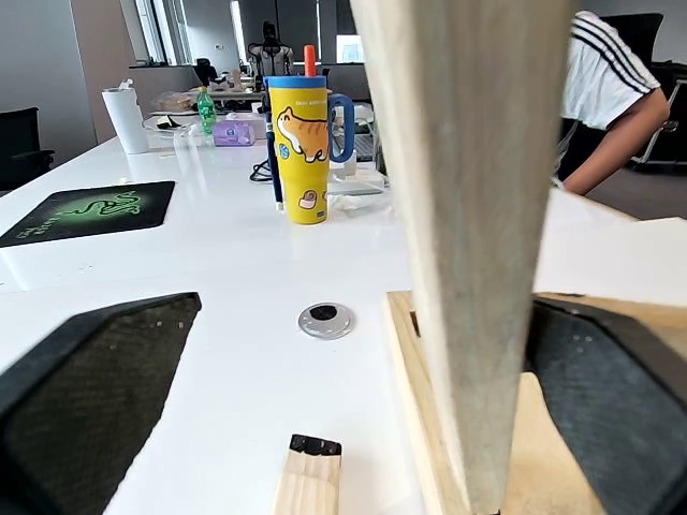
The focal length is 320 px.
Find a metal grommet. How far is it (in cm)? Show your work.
Location: (327, 321)
Edge pixels: (298, 321), (352, 321)
Size in pixels = 352 − 298 = 54 px
True size ≈ 5.2 cm
Distance = focal length × true size ÷ size in pixels = 320 × 5.2 ÷ 54 = 30.8 cm
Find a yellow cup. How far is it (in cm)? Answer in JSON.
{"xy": [302, 104], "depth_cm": 44.0}
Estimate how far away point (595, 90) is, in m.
0.825
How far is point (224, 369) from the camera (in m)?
0.269
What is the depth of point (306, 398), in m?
0.244
